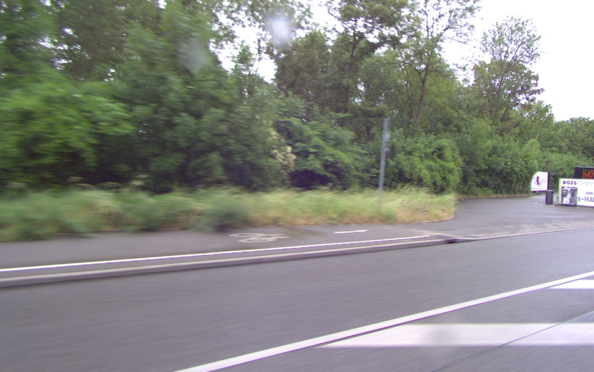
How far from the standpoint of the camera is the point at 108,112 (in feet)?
35.7

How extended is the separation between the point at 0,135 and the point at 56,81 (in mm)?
2256

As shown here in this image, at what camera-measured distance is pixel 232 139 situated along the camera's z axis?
12.4 m

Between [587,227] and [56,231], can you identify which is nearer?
[56,231]

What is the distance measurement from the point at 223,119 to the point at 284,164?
471 centimetres

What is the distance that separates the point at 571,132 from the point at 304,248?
292ft

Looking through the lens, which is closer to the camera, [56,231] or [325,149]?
[56,231]

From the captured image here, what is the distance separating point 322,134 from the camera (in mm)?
19994

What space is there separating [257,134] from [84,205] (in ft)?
23.6

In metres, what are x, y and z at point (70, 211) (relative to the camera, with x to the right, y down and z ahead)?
(-4.91, 0.52, 7.83)

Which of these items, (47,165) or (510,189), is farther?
(510,189)

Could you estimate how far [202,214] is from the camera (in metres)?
9.01

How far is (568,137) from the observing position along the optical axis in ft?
243

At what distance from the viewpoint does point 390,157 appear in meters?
23.7

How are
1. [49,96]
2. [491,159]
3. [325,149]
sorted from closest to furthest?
[49,96], [325,149], [491,159]

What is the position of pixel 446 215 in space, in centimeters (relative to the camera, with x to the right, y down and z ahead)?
(640, 123, 1498)

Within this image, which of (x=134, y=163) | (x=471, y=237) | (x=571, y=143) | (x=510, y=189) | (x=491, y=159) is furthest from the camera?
(x=571, y=143)

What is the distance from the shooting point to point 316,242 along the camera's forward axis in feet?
25.6

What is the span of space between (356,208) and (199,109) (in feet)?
20.3

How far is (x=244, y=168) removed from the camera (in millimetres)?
13736

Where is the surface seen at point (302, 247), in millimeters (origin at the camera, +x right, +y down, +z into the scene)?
(119, 1239, 7423)

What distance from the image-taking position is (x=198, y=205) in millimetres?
9101

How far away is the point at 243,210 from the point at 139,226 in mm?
2449
